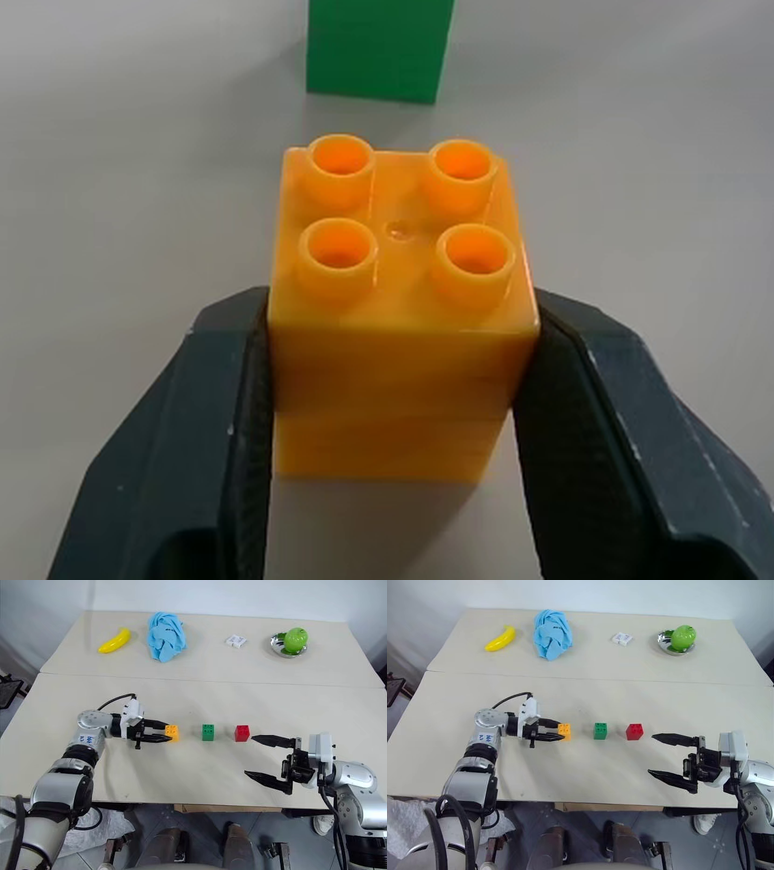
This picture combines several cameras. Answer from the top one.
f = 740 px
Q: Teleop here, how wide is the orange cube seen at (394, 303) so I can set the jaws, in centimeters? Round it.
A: about 3 centimeters
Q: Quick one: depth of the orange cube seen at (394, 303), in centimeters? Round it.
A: about 9 centimeters
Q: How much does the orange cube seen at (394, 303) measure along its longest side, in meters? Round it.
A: about 0.04 meters
